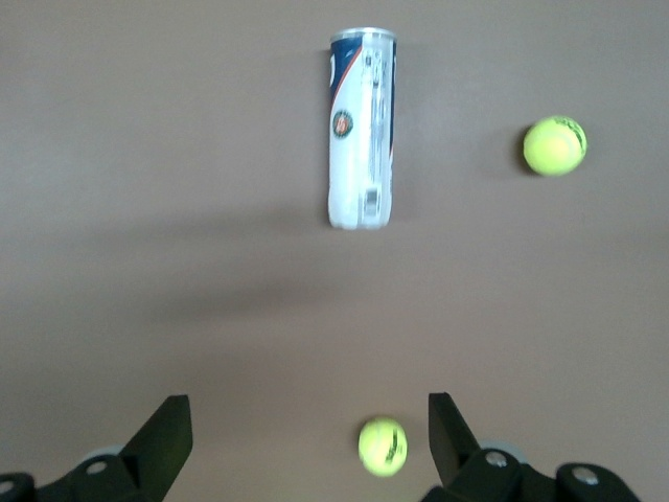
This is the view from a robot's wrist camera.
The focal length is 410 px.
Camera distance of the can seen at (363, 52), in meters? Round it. 0.42 m.
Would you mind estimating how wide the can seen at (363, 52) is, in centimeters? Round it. 7 cm.
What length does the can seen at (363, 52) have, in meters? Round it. 0.21 m.
